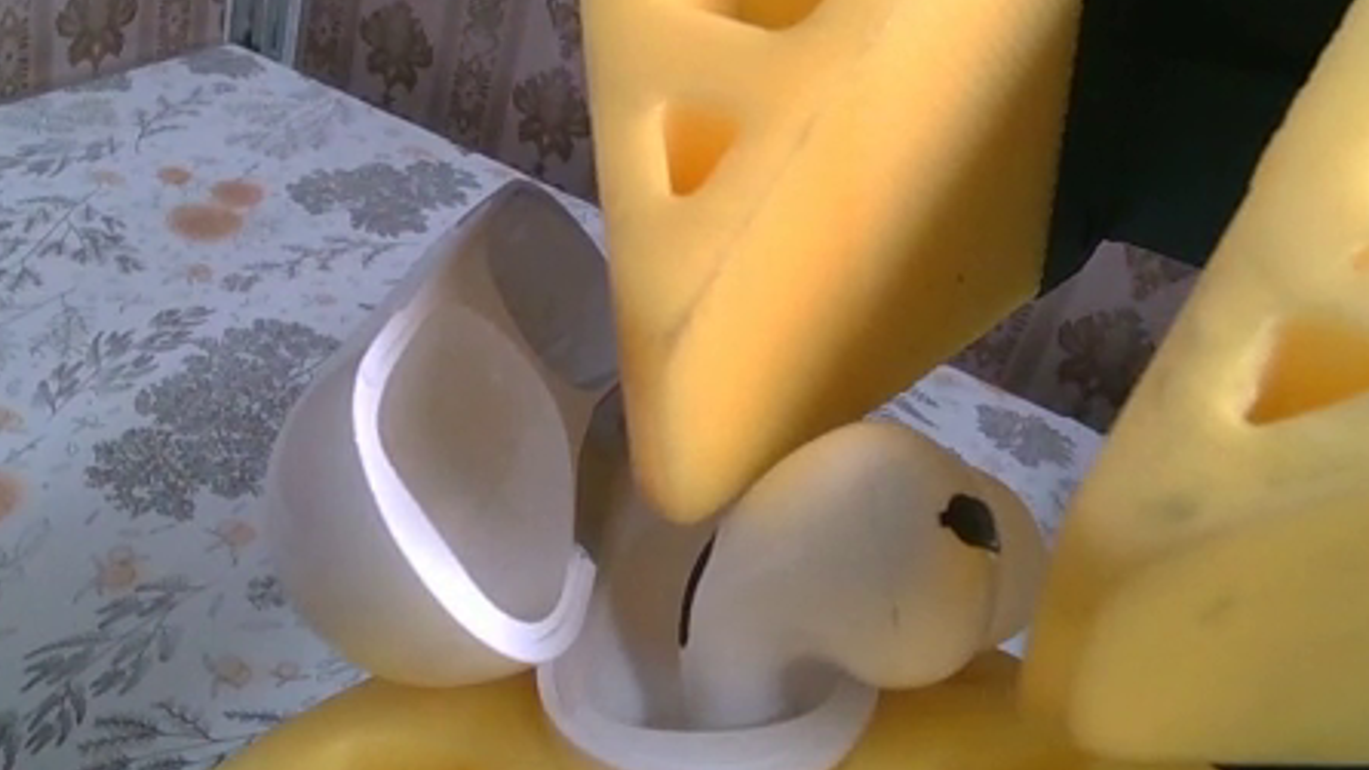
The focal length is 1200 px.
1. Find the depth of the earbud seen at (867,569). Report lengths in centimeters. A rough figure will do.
7
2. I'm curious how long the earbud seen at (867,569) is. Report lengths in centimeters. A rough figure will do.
2
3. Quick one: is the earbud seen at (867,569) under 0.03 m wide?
yes
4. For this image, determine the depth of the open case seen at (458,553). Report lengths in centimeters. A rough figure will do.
7
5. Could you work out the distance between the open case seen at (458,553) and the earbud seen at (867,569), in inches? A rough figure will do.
1
